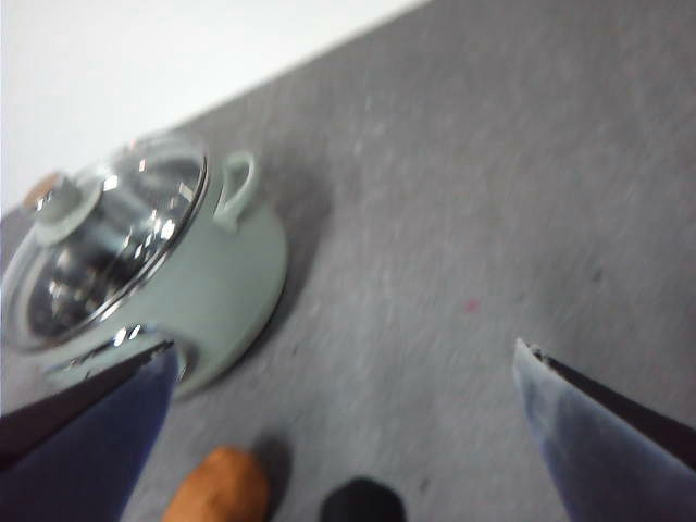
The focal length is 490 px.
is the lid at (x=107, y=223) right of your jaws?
no
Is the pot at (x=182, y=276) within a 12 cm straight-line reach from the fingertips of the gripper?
no
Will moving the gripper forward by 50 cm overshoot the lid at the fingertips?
yes
